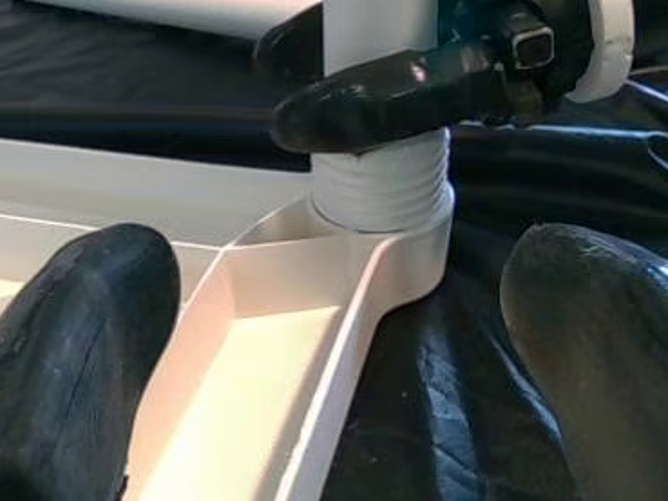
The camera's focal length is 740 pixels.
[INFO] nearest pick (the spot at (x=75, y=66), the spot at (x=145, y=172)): The spot at (x=145, y=172)
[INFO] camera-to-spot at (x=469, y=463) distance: 211 mm
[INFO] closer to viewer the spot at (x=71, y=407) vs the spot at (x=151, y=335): The spot at (x=71, y=407)
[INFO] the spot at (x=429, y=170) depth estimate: 242 mm
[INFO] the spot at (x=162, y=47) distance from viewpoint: 467 mm
